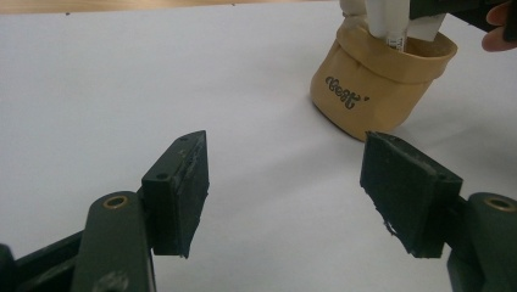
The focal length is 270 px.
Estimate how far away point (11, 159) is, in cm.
16.1
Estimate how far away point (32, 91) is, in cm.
20.2
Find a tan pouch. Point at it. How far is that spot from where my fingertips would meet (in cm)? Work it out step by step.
Where the fingertips would meet: at (282, 150), depth ≈ 11.2 cm
Tan pouch: at (372, 79), depth ≈ 17.9 cm
Forward = object depth − fingertip depth = 17.9 − 11.2 = 6.7 cm
Right of the fingertips ≈ 6.7 cm
Down from the fingertips ≈ -4.7 cm
Straight-line distance = √(forward² + right² + down²) = √(6.7² + 6.7² + (-4.7)²) = 10.6 cm
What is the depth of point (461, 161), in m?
0.218
